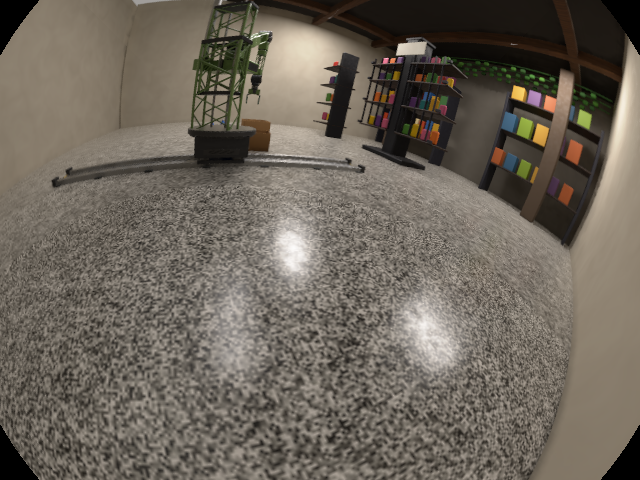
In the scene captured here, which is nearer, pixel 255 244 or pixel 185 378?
pixel 185 378

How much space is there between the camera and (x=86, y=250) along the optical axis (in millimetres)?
461

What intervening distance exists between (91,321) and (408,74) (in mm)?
3895

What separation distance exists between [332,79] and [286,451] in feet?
17.047

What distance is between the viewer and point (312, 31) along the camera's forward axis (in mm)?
3874

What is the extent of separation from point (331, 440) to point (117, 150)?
9.367 ft

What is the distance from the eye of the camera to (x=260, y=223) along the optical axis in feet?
2.715

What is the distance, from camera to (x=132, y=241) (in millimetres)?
570

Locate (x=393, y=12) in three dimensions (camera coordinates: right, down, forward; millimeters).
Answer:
(1498, -4637, 2641)

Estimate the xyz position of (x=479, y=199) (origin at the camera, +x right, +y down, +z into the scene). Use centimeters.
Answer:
(222.6, -56.5, 251.8)

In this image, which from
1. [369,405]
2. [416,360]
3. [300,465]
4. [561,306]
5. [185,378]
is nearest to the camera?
[300,465]

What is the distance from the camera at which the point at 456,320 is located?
568mm

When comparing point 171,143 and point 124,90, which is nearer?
point 171,143

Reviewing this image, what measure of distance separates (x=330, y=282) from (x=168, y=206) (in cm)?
75.6

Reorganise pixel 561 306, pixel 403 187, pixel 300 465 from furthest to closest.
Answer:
pixel 403 187 → pixel 561 306 → pixel 300 465

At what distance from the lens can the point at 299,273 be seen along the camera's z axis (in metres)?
0.635

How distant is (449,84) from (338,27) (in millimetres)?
4254

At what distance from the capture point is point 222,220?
793 millimetres

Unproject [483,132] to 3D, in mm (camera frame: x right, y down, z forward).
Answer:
(3883, -2553, 3849)

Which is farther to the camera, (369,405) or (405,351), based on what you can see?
(405,351)

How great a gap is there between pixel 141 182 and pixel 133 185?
0.186 feet

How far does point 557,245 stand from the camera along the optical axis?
1996 mm

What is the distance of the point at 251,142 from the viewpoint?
6.036 feet
